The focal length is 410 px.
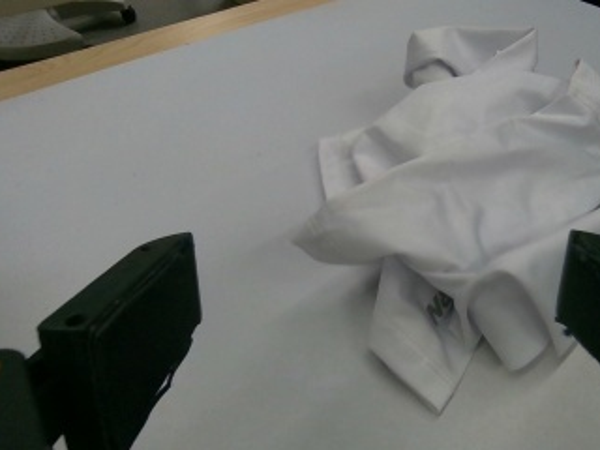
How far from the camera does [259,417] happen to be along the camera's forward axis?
0.169 m

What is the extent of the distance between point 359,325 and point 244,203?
104 millimetres

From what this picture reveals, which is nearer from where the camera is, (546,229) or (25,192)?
(546,229)

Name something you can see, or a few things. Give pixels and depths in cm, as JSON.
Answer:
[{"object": "garment", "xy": [501, 197], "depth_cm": 18.5}]

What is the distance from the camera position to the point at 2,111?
0.326 metres

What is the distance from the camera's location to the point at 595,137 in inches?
8.02

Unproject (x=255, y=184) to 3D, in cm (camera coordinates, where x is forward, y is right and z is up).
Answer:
(26.0, -2.7, 2.5)

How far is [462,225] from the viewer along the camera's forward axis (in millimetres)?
171

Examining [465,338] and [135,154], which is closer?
[465,338]

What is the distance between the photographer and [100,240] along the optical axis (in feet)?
0.778

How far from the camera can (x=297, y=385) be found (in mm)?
177

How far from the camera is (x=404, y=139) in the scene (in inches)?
8.68

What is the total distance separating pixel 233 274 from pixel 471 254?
0.119m

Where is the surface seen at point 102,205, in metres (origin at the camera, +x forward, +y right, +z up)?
(0.255, -0.118, 0.012)

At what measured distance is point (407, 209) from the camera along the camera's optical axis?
16.8 centimetres

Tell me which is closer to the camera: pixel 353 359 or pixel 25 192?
pixel 353 359

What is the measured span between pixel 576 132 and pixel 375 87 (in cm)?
16.5

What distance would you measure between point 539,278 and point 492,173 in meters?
0.055
